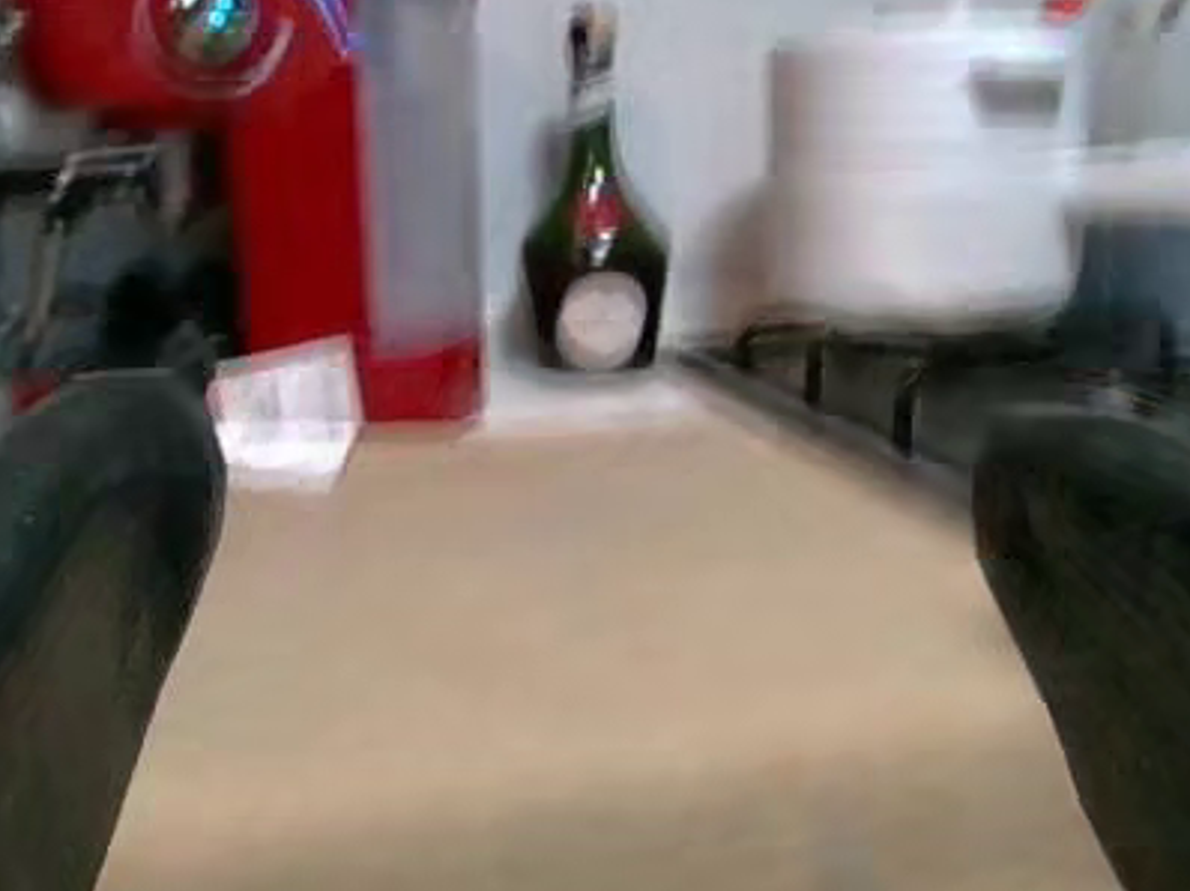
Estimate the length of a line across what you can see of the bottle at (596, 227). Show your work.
Real span: about 23.6 cm
Endpoints: (596, 7), (596, 369)
Span in the image = 369 - 7 = 362 px
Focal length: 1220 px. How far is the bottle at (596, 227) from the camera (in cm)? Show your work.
Depth = focal length * real span / span in the image = 1220 * 23.6 / 362 = 79.5 cm
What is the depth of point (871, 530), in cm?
49.1
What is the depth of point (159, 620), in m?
0.089
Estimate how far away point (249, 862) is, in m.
0.305
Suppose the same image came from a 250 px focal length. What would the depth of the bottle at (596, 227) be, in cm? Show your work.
Depth = focal length * real span / span in the image = 250 * 23.6 / 362 = 16.3 cm
